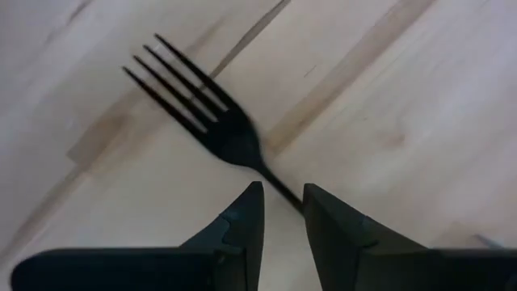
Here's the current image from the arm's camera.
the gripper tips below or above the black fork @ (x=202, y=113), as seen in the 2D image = below
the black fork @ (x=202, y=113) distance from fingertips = 0.049 m
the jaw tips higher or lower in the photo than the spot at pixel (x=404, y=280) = higher
